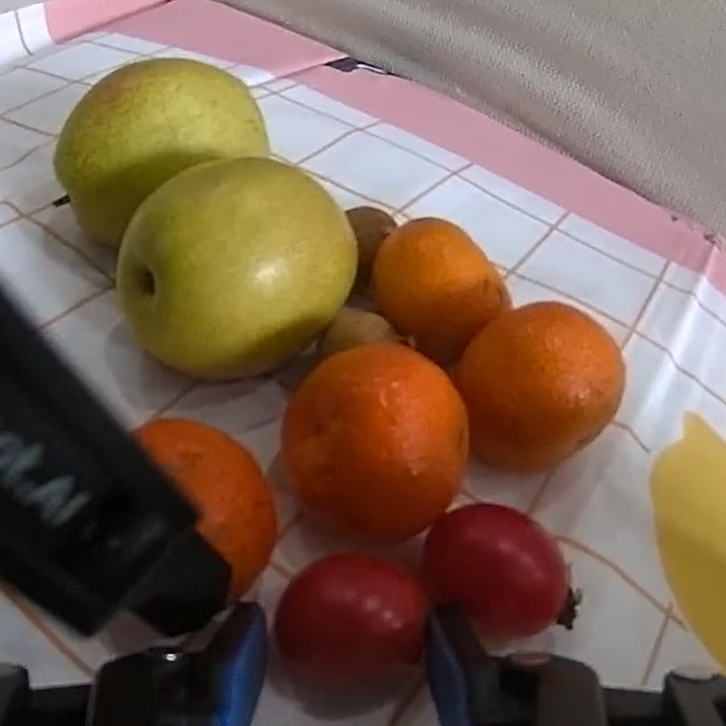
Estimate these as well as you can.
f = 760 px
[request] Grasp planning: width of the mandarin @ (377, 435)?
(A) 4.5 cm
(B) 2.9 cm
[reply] A
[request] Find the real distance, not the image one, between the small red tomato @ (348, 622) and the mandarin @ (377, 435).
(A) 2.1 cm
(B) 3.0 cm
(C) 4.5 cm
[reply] C
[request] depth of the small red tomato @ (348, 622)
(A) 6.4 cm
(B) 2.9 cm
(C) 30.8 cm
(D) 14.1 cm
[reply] D
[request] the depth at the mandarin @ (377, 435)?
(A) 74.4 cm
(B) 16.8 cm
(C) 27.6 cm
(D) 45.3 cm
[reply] B
